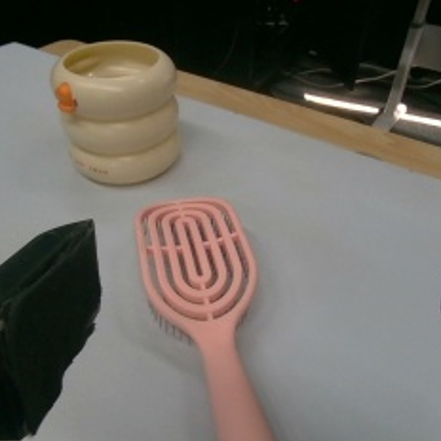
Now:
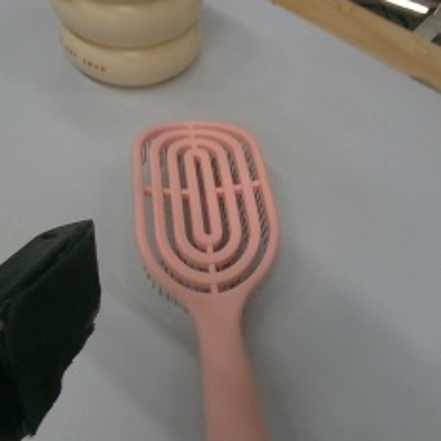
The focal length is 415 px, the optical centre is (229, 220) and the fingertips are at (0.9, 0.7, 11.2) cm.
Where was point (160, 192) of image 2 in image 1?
[159, 249]
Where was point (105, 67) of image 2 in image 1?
[107, 170]
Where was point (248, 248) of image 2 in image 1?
[233, 282]
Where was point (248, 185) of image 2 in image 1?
[228, 237]
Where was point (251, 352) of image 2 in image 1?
[247, 370]
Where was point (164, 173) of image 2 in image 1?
[161, 236]
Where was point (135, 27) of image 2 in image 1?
[128, 138]
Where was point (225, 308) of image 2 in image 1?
[221, 331]
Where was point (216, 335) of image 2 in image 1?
[216, 352]
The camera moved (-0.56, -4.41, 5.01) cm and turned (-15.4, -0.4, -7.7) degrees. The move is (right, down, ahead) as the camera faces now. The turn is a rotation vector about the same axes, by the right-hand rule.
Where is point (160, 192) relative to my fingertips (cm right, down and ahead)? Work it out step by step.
Same point in image 1: (159, 249)
Lens distortion: small
Without the rotation = (159, 249) rotated by (15.4, 0.4, 7.7) degrees = (165, 127)
Disparity in y = 127 - 192 = -65 px
Pixels from centre = 127 - 220 = -93 px
Depth = (focal length · move down - pixels from centre · move ahead) / disparity = (415 · (-4.41) - (-93) · 5.01) / (-65) = (-1830.15 - (-465.93)) / (-65) = -1364.22 / (-65) = 21.0 cm
Right of the camera = (x - centre x) · depth / focal length = (160 - 229) · 21.0 / 415 = -3.5 cm
Down from the camera = (y - centre y) · depth / focal length = (192 - 220) · 21.0 / 415 = -1.4 cm
Offset = (right, down, depth) - fingertips = (-3.5, -1.4, 21.0) - (0.9, 0.7, 11.2) = (-4.4, -2.1, 9.8) cm
Between the fingers? no
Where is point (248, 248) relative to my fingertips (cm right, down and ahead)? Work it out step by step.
Same point in image 1: (233, 282)
Lens distortion: small
Without the rotation = (233, 282) rotated by (15.4, 0.4, 7.7) degrees = (235, 170)
Disparity in y = 170 - 248 = -78 px
Pixels from centre = 170 - 220 = -50 px
Depth = (focal length · move down - pixels from centre · move ahead) / disparity = (415 · (-4.41) - (-50) · 5.01) / (-78) = (-1830.15 - (-250.5)) / (-78) = -1579.65 / (-78) = 20.3 cm
Right of the camera = (x - centre x) · depth / focal length = (248 - 229) · 20.3 / 415 = 0.9 cm
Down from the camera = (y - centre y) · depth / focal length = (248 - 220) · 20.3 / 415 = 1.4 cm
Offset = (right, down, depth) - fingertips = (0.9, 1.4, 20.3) - (0.9, 0.7, 11.2) = (0.0, 0.7, 9.1) cm
Between the fingers? no
